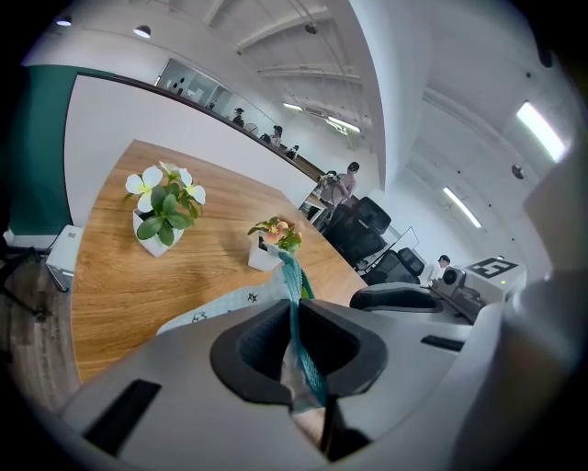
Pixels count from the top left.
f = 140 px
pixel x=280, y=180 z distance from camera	104.2 cm.
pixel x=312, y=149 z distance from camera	466.6 cm.
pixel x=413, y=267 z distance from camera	120.2 cm.
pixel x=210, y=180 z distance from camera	49.3 cm.
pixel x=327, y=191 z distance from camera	236.1 cm.
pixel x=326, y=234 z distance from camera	127.1 cm.
